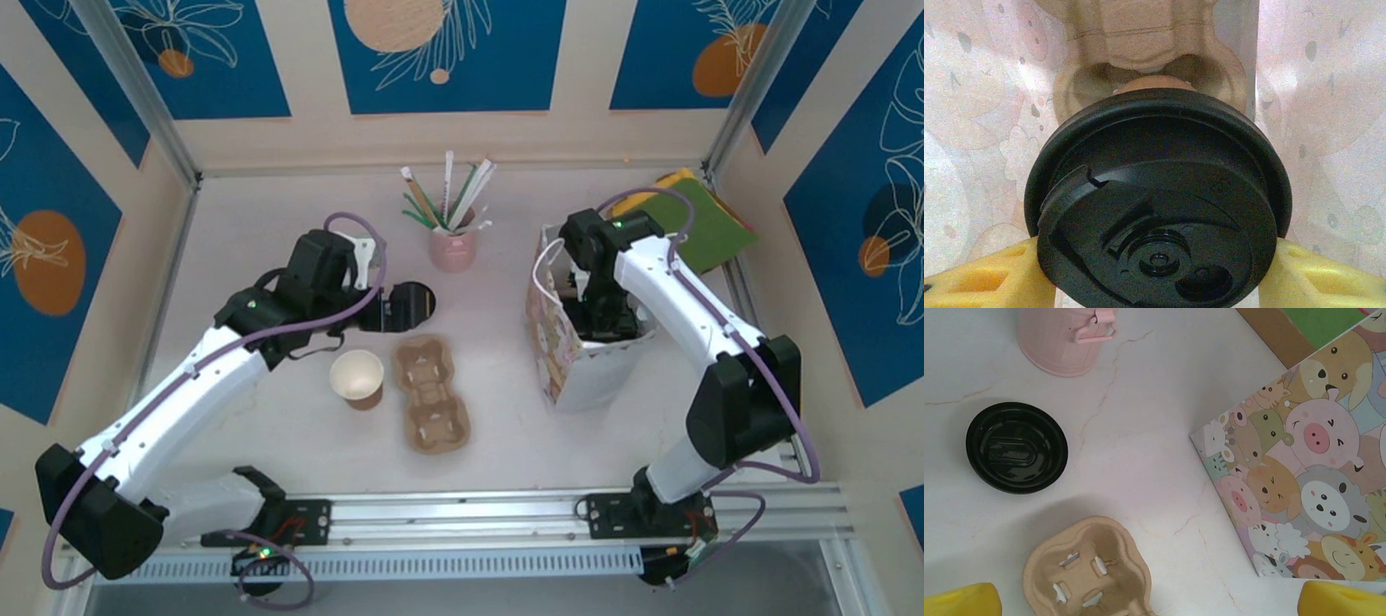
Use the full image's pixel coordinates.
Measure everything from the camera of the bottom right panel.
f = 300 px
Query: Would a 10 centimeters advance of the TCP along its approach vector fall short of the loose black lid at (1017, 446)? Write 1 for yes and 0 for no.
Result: 1
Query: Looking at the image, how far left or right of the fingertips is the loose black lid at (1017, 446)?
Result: 127 millimeters left
